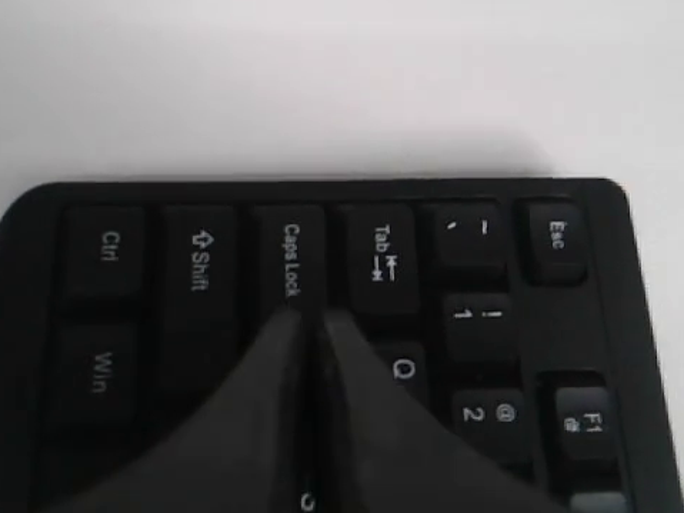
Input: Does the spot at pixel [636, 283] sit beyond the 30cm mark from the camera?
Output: no
